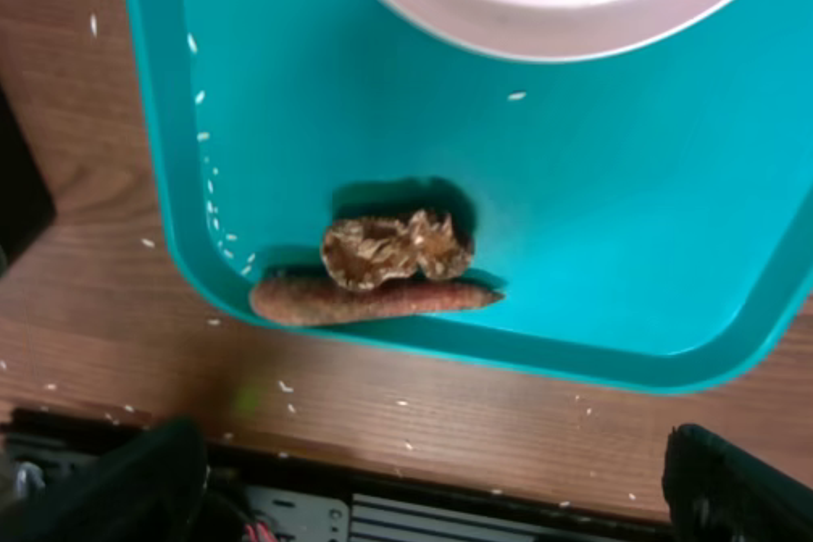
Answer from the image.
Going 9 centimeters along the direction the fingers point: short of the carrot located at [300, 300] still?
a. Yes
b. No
a
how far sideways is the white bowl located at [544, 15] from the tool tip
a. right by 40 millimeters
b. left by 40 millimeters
a
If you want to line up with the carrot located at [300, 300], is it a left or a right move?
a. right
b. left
b
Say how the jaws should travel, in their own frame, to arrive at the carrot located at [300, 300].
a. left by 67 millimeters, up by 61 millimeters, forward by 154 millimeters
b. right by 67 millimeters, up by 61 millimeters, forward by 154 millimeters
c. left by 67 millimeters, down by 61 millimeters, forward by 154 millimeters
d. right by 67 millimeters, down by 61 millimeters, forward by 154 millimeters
c
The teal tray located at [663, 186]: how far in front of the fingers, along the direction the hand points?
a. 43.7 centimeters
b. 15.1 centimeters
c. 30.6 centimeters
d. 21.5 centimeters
b
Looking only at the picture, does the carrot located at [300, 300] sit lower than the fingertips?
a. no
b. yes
a
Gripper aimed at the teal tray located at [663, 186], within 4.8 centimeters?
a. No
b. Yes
a
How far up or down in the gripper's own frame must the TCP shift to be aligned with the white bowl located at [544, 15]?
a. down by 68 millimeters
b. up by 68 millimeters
b
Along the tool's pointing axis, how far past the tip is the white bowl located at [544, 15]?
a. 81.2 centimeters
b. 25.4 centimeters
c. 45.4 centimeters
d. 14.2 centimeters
d
